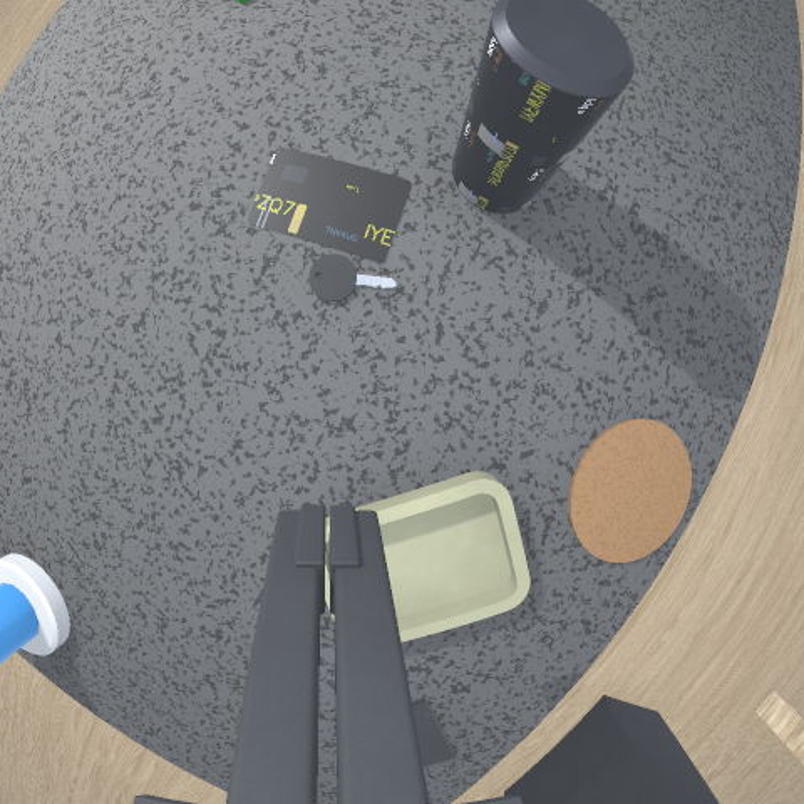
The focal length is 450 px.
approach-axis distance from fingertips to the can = 3.9cm
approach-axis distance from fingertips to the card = 16.7cm
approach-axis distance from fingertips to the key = 15.4cm
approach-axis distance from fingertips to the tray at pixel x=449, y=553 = 11.2cm
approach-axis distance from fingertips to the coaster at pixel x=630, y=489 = 10.4cm
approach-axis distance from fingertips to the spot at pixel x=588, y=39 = 2.8cm
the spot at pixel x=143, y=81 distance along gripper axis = 21.2cm
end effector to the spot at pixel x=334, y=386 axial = 14.5cm
